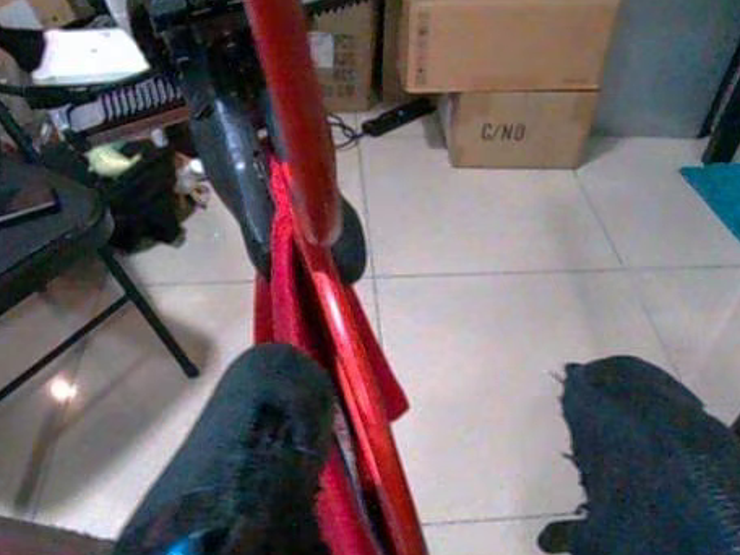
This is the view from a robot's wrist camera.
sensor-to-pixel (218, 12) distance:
19.1 cm
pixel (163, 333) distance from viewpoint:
112.3 cm
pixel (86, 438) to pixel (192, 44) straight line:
106.0 cm
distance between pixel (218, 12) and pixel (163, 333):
99.7 cm
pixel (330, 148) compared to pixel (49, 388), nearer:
pixel (330, 148)
